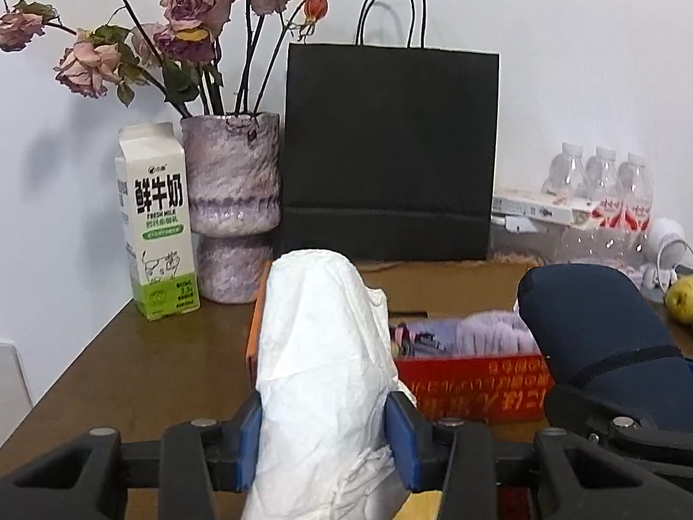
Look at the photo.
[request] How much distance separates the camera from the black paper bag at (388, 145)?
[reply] 53.2 centimetres.
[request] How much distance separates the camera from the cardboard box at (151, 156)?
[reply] 49.9 centimetres.
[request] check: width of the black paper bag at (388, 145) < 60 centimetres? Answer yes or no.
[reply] Yes.
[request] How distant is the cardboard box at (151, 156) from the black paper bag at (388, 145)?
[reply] 27.7 centimetres.
